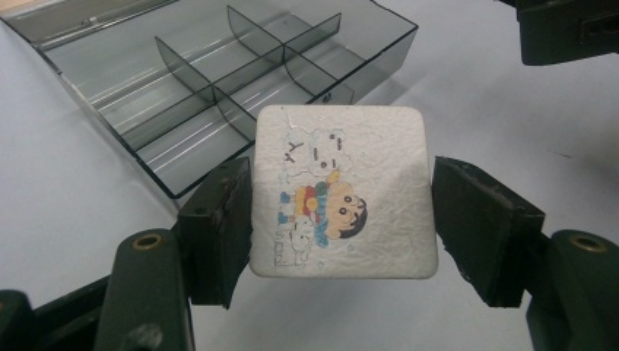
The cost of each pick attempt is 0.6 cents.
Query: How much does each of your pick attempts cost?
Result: 0.6 cents
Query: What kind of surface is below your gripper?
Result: It is a plain, smooth, pale white or grey surface, like a tabletop.
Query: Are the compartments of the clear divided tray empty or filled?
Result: Empty
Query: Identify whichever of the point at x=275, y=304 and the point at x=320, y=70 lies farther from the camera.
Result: The point at x=320, y=70
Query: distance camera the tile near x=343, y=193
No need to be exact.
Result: About 9 centimeters
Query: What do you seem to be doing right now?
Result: Gripping a square cartoon-printed piece
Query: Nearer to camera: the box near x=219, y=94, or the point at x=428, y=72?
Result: The box near x=219, y=94
